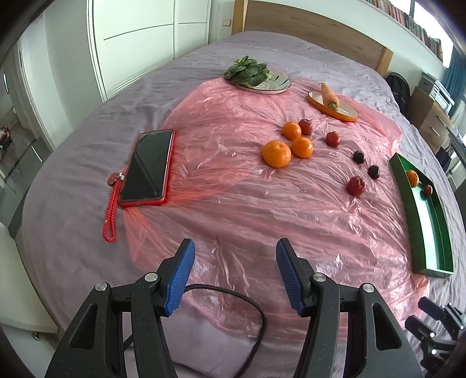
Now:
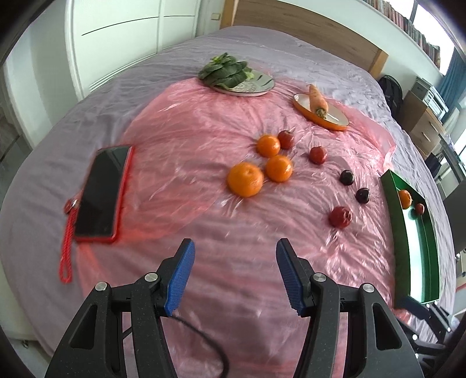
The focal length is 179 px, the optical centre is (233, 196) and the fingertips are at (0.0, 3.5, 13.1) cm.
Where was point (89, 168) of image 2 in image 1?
[132, 148]
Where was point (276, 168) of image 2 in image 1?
[299, 146]
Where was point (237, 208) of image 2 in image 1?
[272, 175]
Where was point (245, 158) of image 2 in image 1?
[274, 139]
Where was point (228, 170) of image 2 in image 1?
[262, 147]
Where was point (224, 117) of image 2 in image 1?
[253, 108]
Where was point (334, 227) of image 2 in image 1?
[351, 195]
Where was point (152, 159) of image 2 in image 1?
[196, 139]
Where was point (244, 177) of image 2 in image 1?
[276, 149]
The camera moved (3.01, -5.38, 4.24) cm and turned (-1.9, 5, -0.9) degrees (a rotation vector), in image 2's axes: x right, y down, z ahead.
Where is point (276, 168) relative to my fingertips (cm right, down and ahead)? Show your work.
In image 1: (299, 146)
Lens distortion: too large to triangulate
Estimated depth: about 24.5 cm
Right of the camera: about 6.0 cm
Down from the camera: about -4.0 cm
From the fingertips = (right, down, depth) - fingertips = (6.0, -4.0, 24.5) - (0.0, 3.5, 13.1) = (6.0, -7.5, 11.4) cm
Between the fingers? no
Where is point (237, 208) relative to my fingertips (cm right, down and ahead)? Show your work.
In image 1: (272, 175)
Lens distortion: small
Corrected for the turn = (272, 175) rotated by (1.9, -5, 0.9) degrees = (256, 170)
Shift in y = 170 - 208 = -38 px
Pixels from centre = 170 - 196 = -26 px
Depth = (focal length * move down - pixels from centre * move ahead) / shift = (179 * (-5.38) - (-26) * 4.24) / (-38) = (-963.02 - (-110.24)) / (-38) = -852.78 / (-38) = 22.4 cm
Right of the camera = (x - centre x) * depth / focal length = (237 - 233) * 22.4 / 179 = 0.5 cm
Down from the camera = (y - centre y) * depth / focal length = (208 - 196) * 22.4 / 179 = 1.5 cm
From the fingertips = (right, down, depth) - fingertips = (0.5, 1.5, 22.4) - (0.0, 3.5, 13.1) = (0.5, -2.0, 9.3) cm
Between the fingers? no
